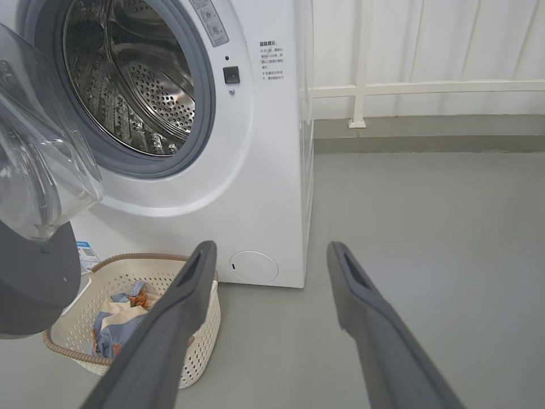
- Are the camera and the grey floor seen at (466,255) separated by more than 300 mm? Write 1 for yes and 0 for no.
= 1
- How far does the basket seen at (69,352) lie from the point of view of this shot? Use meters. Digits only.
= 0.407
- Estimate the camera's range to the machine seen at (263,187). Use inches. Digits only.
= 18.1
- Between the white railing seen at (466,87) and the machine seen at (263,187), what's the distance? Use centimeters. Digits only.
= 103.6
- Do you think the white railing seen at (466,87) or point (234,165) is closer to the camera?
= point (234,165)
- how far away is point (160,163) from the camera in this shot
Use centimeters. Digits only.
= 49.0
